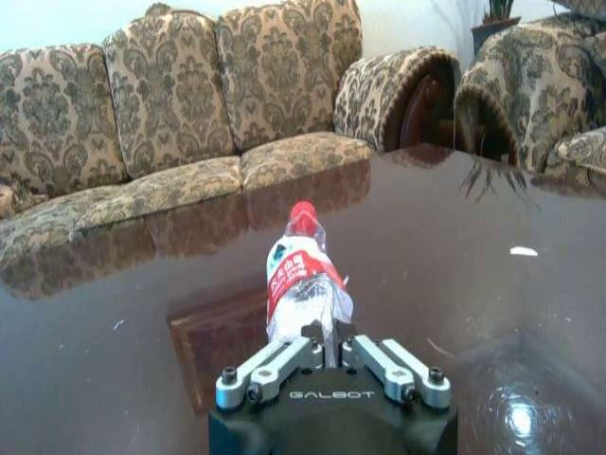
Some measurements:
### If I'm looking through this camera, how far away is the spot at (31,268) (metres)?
Depth: 0.525 metres.

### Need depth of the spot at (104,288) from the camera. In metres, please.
It's 0.411 metres away.

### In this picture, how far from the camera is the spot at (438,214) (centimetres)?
The depth is 41.0 centimetres.

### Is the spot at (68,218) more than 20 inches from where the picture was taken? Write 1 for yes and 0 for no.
1

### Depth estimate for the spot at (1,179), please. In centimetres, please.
Roughly 128.8 centimetres from the viewpoint.

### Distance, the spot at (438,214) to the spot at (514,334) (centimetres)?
Roughly 20.5 centimetres in a straight line.

